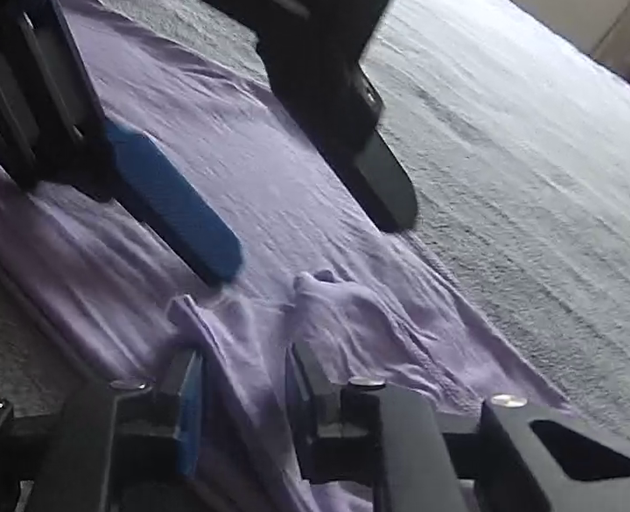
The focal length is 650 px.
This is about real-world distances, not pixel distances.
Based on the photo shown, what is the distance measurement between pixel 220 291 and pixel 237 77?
0.522 feet

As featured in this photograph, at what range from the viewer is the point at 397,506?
67 millimetres

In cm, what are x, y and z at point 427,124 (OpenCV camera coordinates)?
(7.9, -9.0, 44.5)

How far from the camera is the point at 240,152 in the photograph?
0.271 meters

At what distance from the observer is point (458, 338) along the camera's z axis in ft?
0.840

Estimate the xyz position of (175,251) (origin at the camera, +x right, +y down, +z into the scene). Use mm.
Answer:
(-41, -1, 191)

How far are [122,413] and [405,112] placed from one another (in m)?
0.384

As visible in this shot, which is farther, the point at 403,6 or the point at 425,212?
the point at 403,6

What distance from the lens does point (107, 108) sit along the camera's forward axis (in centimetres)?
24.7

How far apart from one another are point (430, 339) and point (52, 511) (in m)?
0.176

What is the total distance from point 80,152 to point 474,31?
2.641ft

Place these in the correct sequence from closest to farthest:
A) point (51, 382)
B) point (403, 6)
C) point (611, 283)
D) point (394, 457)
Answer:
point (394, 457) < point (51, 382) < point (611, 283) < point (403, 6)

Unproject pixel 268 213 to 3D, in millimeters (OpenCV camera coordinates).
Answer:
(-18, -16, 251)

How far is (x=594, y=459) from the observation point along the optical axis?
76mm

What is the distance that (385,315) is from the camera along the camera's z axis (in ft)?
0.687

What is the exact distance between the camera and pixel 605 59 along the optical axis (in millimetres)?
2321

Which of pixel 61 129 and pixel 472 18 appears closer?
pixel 61 129

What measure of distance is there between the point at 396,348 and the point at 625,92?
139.8 cm

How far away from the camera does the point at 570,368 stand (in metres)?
0.289

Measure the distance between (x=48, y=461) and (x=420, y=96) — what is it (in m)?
0.459

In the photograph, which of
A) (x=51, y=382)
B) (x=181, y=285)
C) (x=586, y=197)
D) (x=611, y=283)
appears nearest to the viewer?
(x=51, y=382)

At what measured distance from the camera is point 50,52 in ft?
0.519

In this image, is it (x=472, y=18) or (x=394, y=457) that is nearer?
(x=394, y=457)
